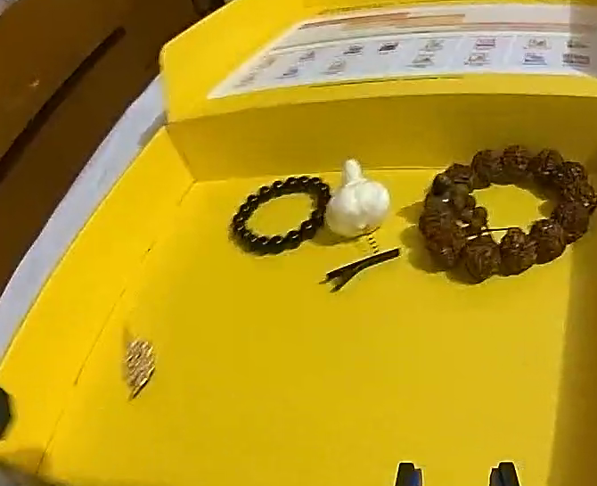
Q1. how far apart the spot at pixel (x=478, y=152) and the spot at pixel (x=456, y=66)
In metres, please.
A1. Roughly 0.061 m in a straight line.

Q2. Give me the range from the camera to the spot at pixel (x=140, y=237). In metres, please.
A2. 0.379 m.

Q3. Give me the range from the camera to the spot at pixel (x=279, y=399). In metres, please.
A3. It's about 0.252 m away.

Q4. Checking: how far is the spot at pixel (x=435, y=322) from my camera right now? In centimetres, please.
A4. About 24.9 cm from the camera.

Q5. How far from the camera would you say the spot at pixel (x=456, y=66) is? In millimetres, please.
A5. Roughly 328 mm from the viewpoint.

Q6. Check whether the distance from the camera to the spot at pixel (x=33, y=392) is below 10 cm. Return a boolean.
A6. False

